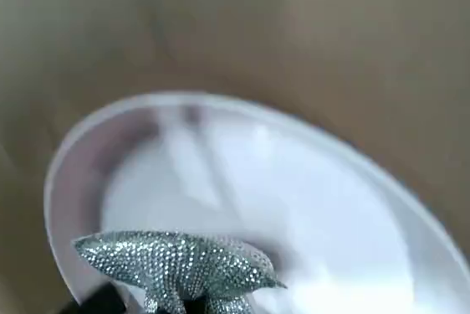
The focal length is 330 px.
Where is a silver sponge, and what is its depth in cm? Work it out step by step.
Pixel: (175, 262)
Edges: (75, 248), (255, 290)
Apparent span = √((255 - 75)² + (290 - 248)²) = 185 px
Real span ≈ 7.4 cm
Distance = focal length × real span / apparent span = 330 × 7.4 / 185 = 13.2 cm
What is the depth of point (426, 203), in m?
0.10
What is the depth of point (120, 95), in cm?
13.5
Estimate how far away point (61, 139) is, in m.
0.17
